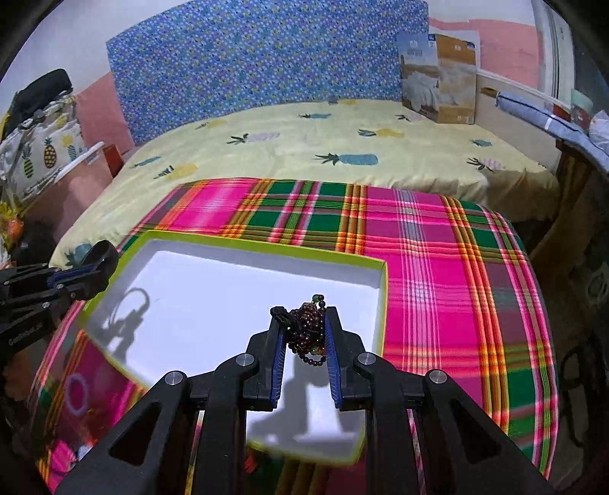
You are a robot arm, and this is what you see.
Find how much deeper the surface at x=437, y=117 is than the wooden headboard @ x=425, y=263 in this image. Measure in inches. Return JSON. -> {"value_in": null}
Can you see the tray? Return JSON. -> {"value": true}
